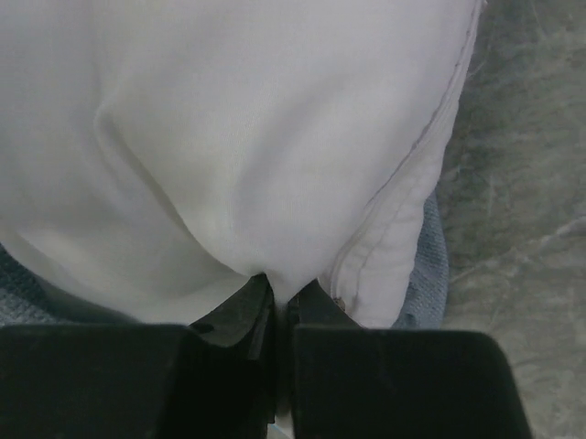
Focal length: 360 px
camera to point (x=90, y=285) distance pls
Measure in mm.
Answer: Approx. 183 millimeters.
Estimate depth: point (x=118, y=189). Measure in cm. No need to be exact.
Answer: Approx. 17 centimeters.
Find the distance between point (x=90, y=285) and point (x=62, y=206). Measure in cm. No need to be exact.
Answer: Approx. 4 centimeters.
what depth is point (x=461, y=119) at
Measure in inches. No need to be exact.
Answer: Approx. 10 inches.
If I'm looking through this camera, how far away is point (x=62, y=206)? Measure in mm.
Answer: Approx. 177 millimeters.
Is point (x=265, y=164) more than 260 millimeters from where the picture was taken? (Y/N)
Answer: N.
